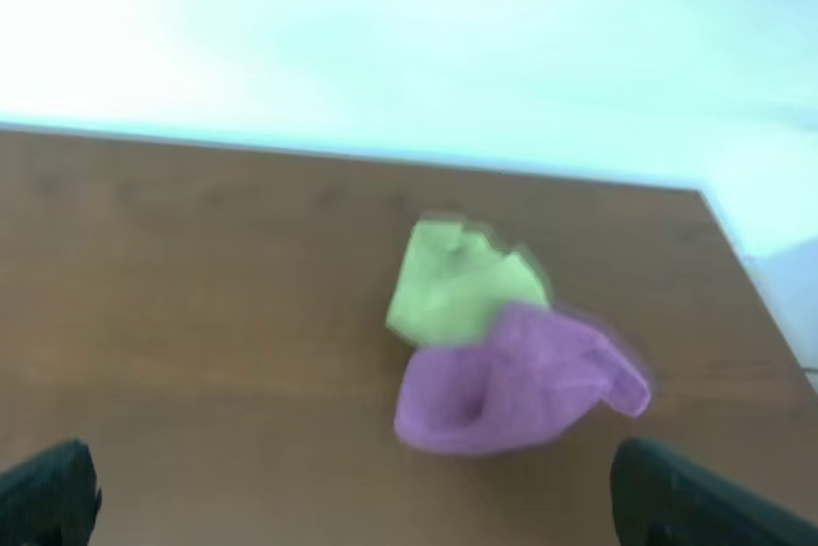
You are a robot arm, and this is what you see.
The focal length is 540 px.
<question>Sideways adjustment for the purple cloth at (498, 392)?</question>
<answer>Right: 13.8 cm.</answer>
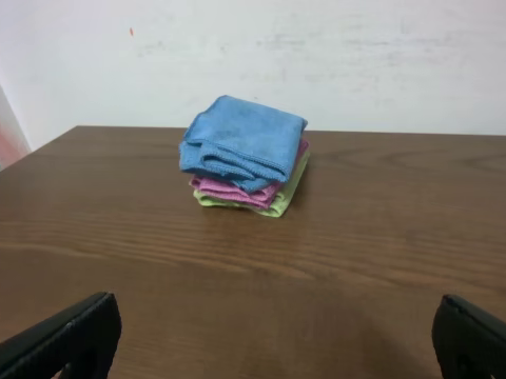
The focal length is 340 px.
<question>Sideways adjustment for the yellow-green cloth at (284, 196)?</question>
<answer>Right: 1.2 cm.</answer>
